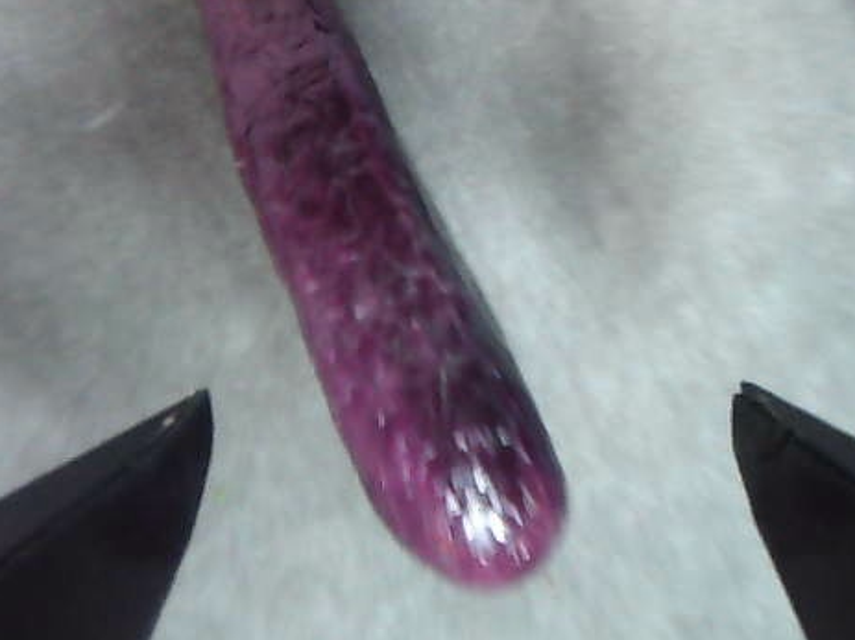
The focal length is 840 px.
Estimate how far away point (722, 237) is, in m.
0.216
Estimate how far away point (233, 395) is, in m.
0.199
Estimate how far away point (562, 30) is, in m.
0.214
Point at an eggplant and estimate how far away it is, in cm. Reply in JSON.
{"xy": [434, 415], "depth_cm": 17.0}
